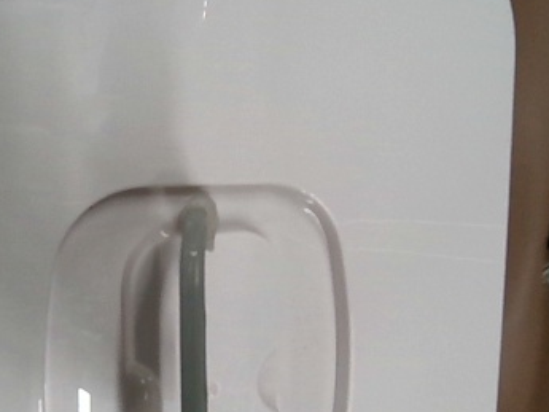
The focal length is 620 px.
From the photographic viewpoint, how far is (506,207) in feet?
0.760

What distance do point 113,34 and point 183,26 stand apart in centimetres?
2.1

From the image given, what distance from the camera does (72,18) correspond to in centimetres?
17.4

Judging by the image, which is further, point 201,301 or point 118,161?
point 118,161

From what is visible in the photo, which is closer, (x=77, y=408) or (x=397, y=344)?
(x=77, y=408)

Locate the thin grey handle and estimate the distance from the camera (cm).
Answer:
(193, 309), 15.9 cm

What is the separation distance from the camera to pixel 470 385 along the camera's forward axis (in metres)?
0.232

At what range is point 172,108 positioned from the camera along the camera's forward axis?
0.187 meters

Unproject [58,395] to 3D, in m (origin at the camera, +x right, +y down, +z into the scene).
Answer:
(-0.066, 0.058, 0.180)

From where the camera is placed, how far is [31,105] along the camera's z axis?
0.172 metres

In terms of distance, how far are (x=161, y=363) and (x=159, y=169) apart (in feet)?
0.199

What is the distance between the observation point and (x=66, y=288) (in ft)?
0.590

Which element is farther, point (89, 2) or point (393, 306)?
point (393, 306)

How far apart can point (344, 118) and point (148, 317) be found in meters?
0.090

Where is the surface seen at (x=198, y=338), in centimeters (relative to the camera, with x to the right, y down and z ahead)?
(-2.0, 3.4, 15.6)

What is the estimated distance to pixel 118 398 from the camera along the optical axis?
186mm

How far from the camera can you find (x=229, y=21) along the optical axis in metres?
0.190

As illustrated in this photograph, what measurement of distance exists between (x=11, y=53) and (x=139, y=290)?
77 millimetres
